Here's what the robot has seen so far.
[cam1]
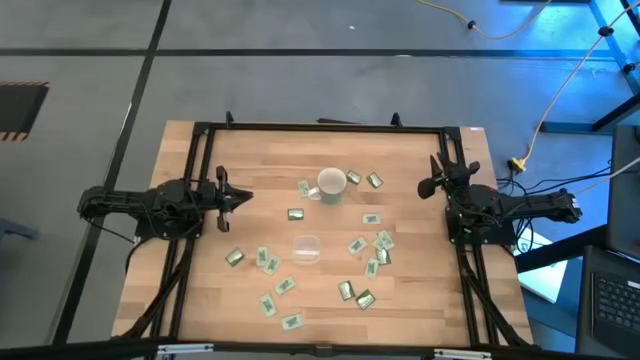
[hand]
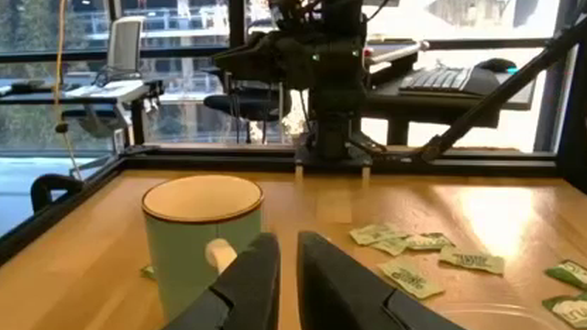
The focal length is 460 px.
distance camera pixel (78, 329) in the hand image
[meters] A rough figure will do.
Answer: 0.4
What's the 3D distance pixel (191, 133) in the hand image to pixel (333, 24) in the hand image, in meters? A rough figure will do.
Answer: 2.8
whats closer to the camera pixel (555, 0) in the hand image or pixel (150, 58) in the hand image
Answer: pixel (555, 0) in the hand image
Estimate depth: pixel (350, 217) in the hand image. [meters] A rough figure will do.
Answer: 0.6
